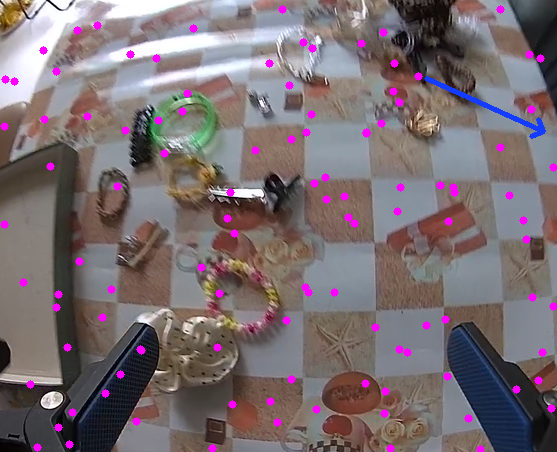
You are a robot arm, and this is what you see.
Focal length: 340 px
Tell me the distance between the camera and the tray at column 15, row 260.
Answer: Approximately 35 centimeters.
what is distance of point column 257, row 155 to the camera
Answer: Approximately 34 centimeters.
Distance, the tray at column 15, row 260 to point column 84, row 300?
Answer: Approximately 14 centimeters.
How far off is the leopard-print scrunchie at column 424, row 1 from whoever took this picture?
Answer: Approximately 32 centimeters.
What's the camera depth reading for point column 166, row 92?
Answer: Approximately 38 centimeters.
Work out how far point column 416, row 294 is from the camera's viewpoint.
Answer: Approximately 29 centimeters.
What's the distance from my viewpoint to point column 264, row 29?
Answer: Approximately 39 centimeters.
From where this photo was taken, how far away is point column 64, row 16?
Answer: Approximately 134 centimeters.
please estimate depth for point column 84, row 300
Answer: Approximately 33 centimeters.
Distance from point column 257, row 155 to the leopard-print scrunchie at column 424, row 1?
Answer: Approximately 28 centimeters.
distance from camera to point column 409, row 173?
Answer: Approximately 32 centimeters.
